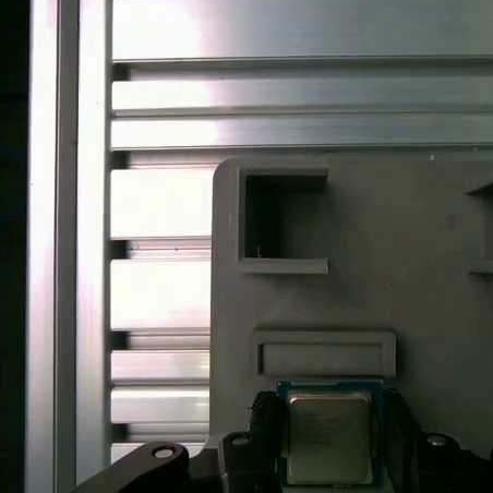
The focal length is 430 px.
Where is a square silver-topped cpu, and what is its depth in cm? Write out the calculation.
Pixel: (331, 424)
Edge pixels: (288, 437), (371, 437)
Span in pixels = 371 - 288 = 83 px
Actual span: about 2.8 cm
Distance from the camera = focal length * actual span / span in pixels = 430 * 2.8 / 83 = 14.5 cm
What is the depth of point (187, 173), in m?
0.191
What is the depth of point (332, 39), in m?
0.193
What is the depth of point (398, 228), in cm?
18.3
